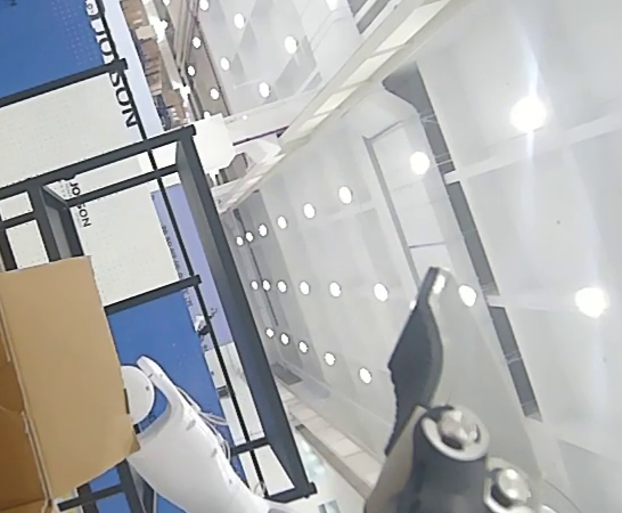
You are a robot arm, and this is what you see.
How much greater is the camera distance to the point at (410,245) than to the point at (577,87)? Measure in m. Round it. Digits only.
1.7

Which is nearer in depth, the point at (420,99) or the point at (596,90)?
point at (596,90)

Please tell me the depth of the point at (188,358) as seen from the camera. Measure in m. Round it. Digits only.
3.2

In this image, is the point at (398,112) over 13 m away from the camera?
no

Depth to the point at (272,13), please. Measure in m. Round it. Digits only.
6.1

